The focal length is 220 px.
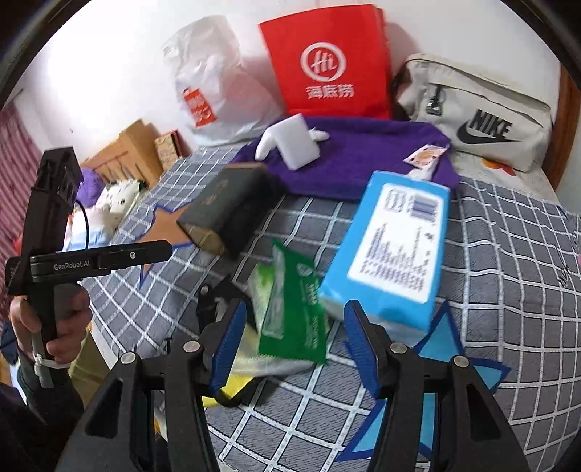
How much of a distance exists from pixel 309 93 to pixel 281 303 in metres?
0.421

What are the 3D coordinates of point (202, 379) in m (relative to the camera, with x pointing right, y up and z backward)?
(-0.032, -0.046, -0.063)

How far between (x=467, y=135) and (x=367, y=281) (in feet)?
1.194

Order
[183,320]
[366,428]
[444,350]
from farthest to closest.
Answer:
[183,320] → [444,350] → [366,428]

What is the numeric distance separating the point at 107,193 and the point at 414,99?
68.21 inches

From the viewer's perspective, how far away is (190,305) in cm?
24.4

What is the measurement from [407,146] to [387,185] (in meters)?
0.198

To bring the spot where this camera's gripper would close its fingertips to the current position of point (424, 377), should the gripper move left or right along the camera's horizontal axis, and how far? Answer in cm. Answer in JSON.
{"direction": "right", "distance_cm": 4.3}

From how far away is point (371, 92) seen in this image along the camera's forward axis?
0.328 m

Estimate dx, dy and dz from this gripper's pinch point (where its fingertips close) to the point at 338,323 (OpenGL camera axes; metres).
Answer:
(0.040, -0.034, -0.068)

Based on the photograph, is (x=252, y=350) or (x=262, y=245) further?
(x=262, y=245)

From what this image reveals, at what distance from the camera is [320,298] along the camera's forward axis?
0.551ft

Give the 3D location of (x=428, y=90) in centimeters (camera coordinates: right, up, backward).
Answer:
(24.4, 28.8, -28.0)

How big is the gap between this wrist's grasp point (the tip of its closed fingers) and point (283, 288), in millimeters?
49

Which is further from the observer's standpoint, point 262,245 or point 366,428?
point 262,245

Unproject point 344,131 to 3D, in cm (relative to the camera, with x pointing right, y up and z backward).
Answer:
(9.8, 22.9, -39.4)

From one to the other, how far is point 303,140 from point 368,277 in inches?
9.96

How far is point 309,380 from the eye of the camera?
0.557 ft

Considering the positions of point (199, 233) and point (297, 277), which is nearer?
point (297, 277)

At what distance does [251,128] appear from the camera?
0.443 meters

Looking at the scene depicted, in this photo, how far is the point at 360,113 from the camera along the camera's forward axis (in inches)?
14.71

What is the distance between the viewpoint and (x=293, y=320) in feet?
0.519

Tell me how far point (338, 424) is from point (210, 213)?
24.9 centimetres

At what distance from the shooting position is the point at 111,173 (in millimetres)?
1083

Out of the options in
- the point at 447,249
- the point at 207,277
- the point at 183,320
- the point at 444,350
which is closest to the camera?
the point at 444,350

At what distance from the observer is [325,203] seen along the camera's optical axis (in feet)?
0.972

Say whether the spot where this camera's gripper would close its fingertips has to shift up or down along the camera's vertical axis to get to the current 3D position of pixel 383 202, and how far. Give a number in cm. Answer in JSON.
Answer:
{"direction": "up", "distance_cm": 7.8}
